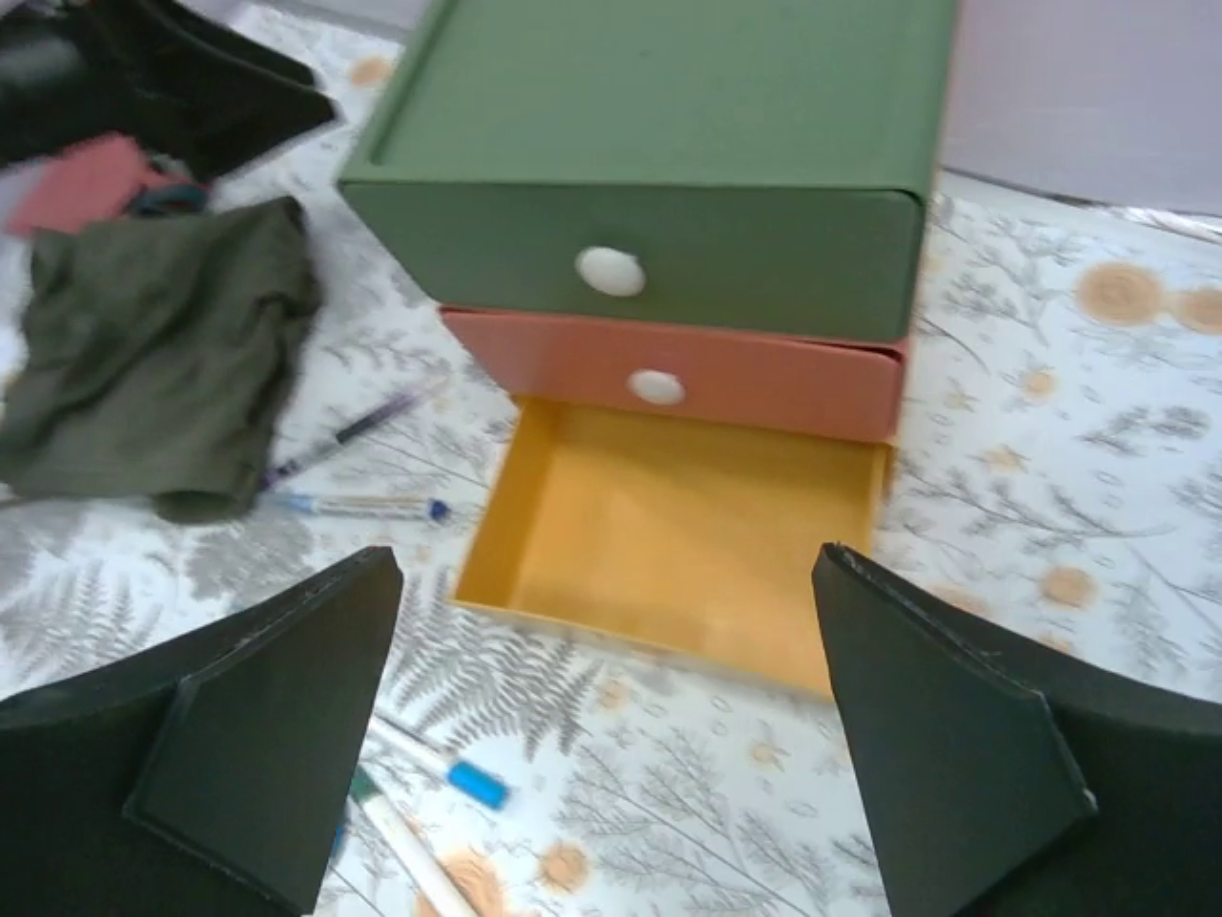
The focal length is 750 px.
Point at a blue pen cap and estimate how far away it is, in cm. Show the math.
Location: (464, 774)
Edge pixels: (449, 770), (507, 799)
Size in pixels = √((507 - 449)² + (799 - 770)²) = 65 px
Real size ≈ 3.2 cm
Distance = focal length × real size / size in pixels = 750 × 3.2 / 65 = 36.9 cm
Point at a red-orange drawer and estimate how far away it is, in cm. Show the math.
Location: (707, 373)
Edge pixels: (462, 342), (898, 399)
Size in pixels = √((898 - 462)² + (399 - 342)²) = 440 px
Real size ≈ 18.3 cm
Distance = focal length × real size / size in pixels = 750 × 18.3 / 440 = 31.2 cm
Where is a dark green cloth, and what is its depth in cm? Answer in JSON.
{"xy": [167, 325], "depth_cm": 53.4}
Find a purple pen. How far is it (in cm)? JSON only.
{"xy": [409, 400], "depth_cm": 48.7}
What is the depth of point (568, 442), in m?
0.436
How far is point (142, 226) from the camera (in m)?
0.584
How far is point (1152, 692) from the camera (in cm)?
7.9
